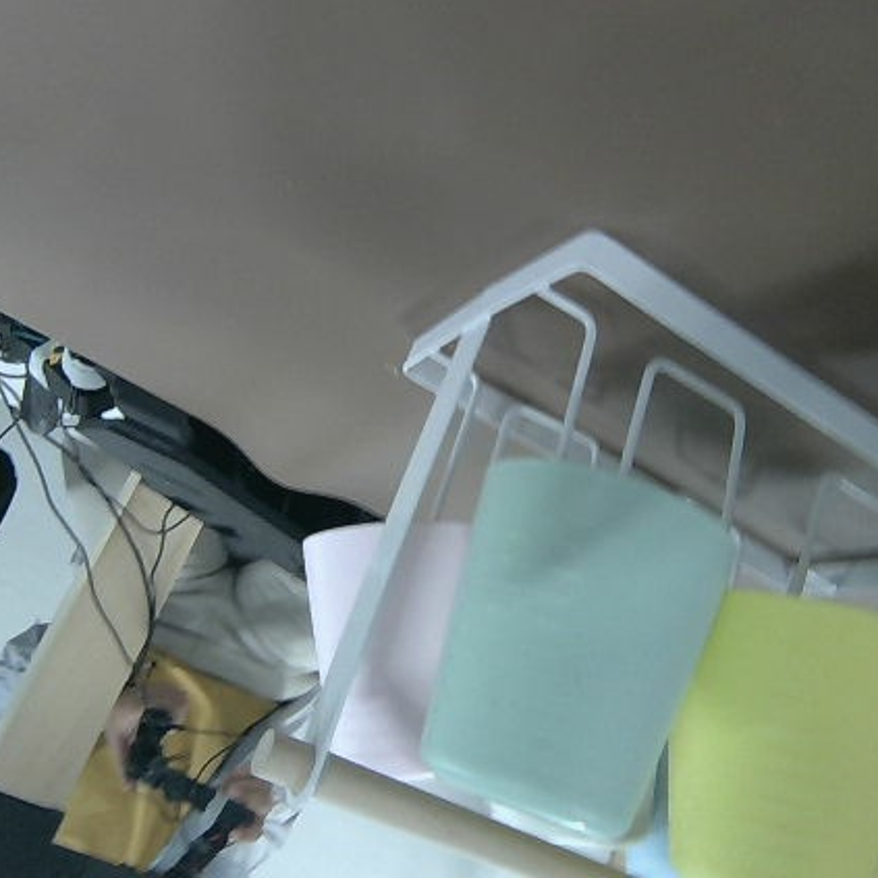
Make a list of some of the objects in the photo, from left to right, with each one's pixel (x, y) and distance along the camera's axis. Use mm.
- pink cup: [382, 721], 322 mm
- light green cup: [588, 605], 242 mm

